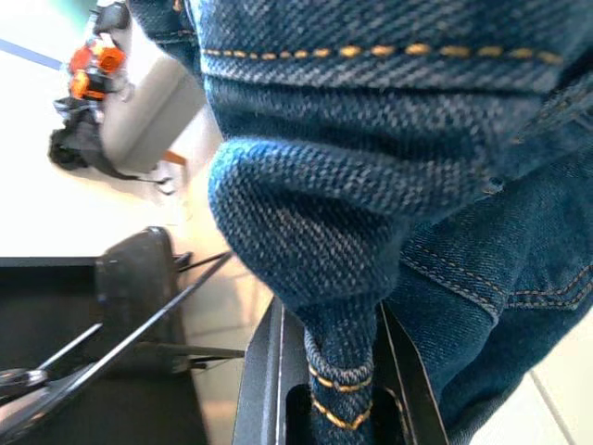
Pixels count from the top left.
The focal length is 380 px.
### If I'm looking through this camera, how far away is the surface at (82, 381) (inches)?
approximately 28.1 inches

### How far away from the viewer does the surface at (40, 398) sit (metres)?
approximately 0.709 metres

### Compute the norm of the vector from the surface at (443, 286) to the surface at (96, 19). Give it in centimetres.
approximately 129.5 centimetres

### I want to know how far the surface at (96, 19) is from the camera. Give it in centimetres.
approximately 107.6 centimetres

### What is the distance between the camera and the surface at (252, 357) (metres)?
approximately 0.073 metres

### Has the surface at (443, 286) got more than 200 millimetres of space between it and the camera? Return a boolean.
false

